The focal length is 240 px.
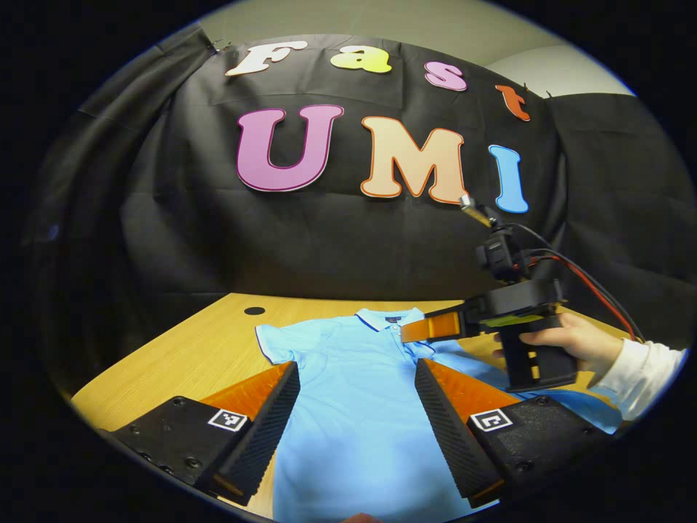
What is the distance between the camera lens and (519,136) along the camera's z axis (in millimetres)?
568

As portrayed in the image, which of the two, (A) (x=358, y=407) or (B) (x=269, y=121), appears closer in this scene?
(A) (x=358, y=407)

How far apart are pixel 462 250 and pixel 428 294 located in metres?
0.185

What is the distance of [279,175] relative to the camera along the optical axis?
58.0cm

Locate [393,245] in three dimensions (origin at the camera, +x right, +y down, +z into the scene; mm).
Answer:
(127, -50, 639)

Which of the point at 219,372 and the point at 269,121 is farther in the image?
the point at 269,121

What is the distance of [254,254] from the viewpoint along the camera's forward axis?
24.69 inches

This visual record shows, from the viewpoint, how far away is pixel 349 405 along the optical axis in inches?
9.20

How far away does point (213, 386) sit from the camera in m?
0.228

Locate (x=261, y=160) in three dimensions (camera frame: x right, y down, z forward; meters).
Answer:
(-0.248, -0.325, 0.569)

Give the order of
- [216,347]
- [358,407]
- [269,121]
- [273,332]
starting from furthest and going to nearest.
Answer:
[269,121]
[273,332]
[216,347]
[358,407]

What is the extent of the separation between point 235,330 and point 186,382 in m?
0.207

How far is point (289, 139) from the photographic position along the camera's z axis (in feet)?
1.848

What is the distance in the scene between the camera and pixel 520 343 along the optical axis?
0.186m

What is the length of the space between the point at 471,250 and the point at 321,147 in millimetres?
560

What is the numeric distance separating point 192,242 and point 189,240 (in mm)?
12

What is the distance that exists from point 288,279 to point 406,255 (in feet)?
1.141

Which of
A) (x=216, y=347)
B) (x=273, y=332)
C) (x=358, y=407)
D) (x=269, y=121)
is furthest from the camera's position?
(x=269, y=121)

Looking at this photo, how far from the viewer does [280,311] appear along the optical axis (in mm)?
561

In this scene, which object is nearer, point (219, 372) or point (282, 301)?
point (219, 372)

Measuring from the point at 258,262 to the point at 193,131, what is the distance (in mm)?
562

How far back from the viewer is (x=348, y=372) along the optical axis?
0.314 m

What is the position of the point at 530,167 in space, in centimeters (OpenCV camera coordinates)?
(64.2, -39.1, 57.4)
